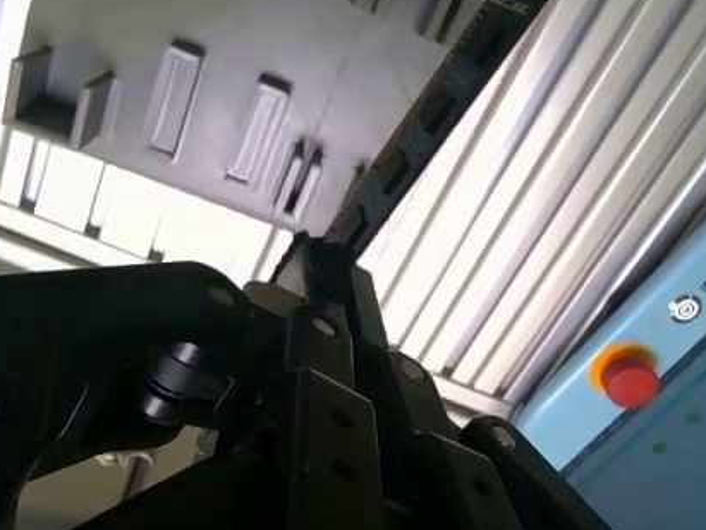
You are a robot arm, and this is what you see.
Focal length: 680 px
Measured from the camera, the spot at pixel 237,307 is 10.9cm away.
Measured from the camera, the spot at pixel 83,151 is 36.9cm away.
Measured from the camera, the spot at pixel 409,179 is 15.5cm away.
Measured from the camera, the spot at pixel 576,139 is 38.3cm away.
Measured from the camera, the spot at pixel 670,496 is 45.2cm away.
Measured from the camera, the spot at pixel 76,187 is 38.2cm away.
